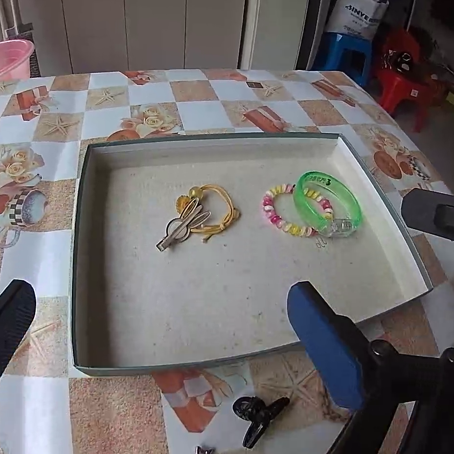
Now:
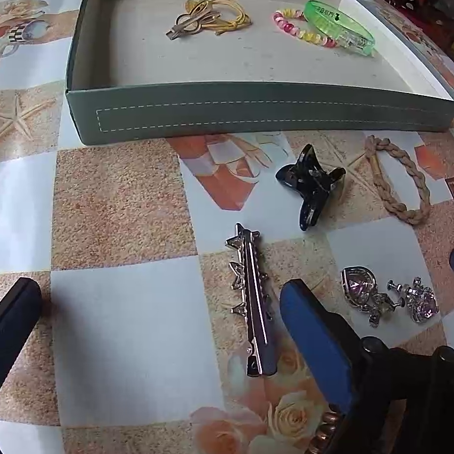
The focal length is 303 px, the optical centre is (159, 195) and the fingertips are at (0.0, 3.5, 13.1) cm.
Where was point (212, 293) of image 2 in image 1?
out of view
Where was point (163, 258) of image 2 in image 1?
out of view
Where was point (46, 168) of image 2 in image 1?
[61, 392]
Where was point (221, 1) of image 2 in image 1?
[212, 188]
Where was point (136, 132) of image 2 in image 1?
[129, 372]
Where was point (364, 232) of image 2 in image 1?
[298, 437]
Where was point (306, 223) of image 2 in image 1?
[247, 445]
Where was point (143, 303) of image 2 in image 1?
out of view
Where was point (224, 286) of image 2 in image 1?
out of view
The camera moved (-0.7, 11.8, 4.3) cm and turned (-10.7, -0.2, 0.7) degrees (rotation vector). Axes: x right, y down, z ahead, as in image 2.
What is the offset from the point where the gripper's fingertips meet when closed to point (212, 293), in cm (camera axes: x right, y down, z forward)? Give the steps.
Same point in image 1: out of view, so can't triangulate
Estimated depth ~ 11.6 cm
Right of the camera ~ 2.1 cm
Down from the camera ~ 3.9 cm
From the fingertips = (right, down, depth) - fingertips = (2.1, 3.9, 11.6) - (0.0, 3.5, 13.1) = (2.1, 0.4, -1.5) cm
If I closed now, would that point be between the fingertips? maybe
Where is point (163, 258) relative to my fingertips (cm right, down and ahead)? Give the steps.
Same point in image 1: out of view, so can't triangulate
Estimated depth ~ 12.4 cm
Right of the camera = (x - centre x) * depth / focal length = (163 - 159) * 12.4 / 303 = 0.2 cm
Down from the camera = (y - centre y) * depth / focal length = (258 - 195) * 12.4 / 303 = 2.6 cm
From the fingertips = (right, down, depth) - fingertips = (0.2, 2.6, 12.4) - (0.0, 3.5, 13.1) = (0.2, -0.9, -0.7) cm
If I closed now, would that point be between the fingertips? maybe
